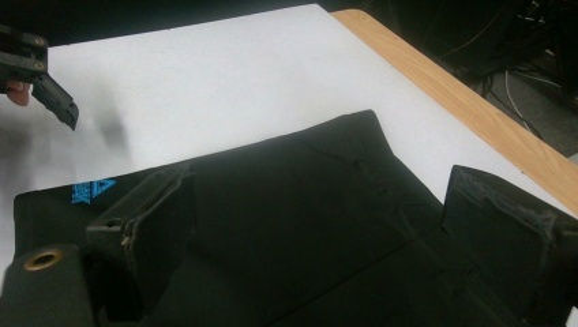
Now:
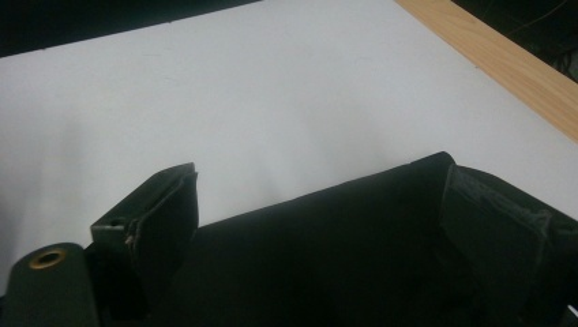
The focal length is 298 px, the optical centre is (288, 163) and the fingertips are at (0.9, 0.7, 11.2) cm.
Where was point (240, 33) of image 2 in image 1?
[224, 38]
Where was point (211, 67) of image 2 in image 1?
[204, 61]
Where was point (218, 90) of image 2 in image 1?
[210, 77]
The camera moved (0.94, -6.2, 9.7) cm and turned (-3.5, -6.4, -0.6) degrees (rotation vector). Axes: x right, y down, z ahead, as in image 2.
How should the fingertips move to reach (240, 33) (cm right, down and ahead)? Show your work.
Same point in image 1: (224, 38)
Lens distortion: small
Without the rotation = (224, 38) rotated by (3.5, 6.4, 0.6) degrees = (258, 18)
Parallax in x = 258 - 240 = 18 px
Pixels from centre = 258 - 288 = -30 px
Depth = (focal length × move right - pixels from centre × move ahead) / parallax = (298 × 0.94 - (-30) × 9.7) / 18 = (280.12 - (-291)) / 18 = 571.12 / 18 = 31.7 cm
Right of the camera = (x - centre x) × depth / focal length = (240 - 288) × 31.7 / 298 = -5.1 cm
Down from the camera = (y - centre y) × depth / focal length = (33 - 163) × 31.7 / 298 = -13.8 cm
Offset = (right, down, depth) - fingertips = (-5.1, -13.8, 31.7) - (0.9, 0.7, 11.2) = (-6.0, -14.5, 20.5) cm
Between the fingers? no
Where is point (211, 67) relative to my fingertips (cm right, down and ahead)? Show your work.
Same point in image 1: (204, 61)
Lens distortion: small
Without the rotation = (204, 61) rotated by (3.5, 6.4, 0.6) degrees = (239, 42)
Parallax in x = 239 - 211 = 28 px
Pixels from centre = 239 - 288 = -49 px
Depth = (focal length × move right - pixels from centre × move ahead) / parallax = (298 × 0.94 - (-49) × 9.7) / 28 = (280.12 - (-475.3)) / 28 = 755.42 / 28 = 27.0 cm
Right of the camera = (x - centre x) × depth / focal length = (211 - 288) × 27.0 / 298 = -7.0 cm
Down from the camera = (y - centre y) × depth / focal length = (67 - 163) × 27.0 / 298 = -8.7 cm
Offset = (right, down, depth) - fingertips = (-7.0, -8.7, 27.0) - (0.9, 0.7, 11.2) = (-7.9, -9.4, 15.8) cm
Between the fingers? no
